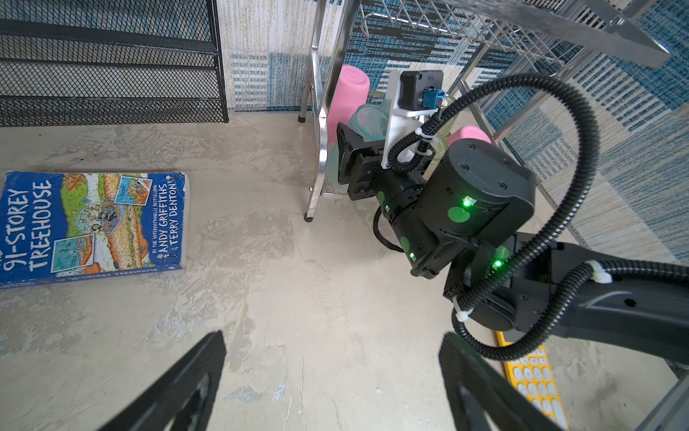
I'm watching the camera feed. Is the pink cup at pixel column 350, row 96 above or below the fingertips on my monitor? above
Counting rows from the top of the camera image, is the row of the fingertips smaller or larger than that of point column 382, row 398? smaller
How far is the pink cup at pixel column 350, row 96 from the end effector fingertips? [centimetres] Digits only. 36.2
